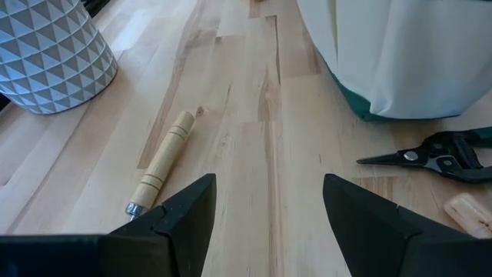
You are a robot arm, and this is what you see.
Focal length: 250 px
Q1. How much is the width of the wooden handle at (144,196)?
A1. 0.6 in

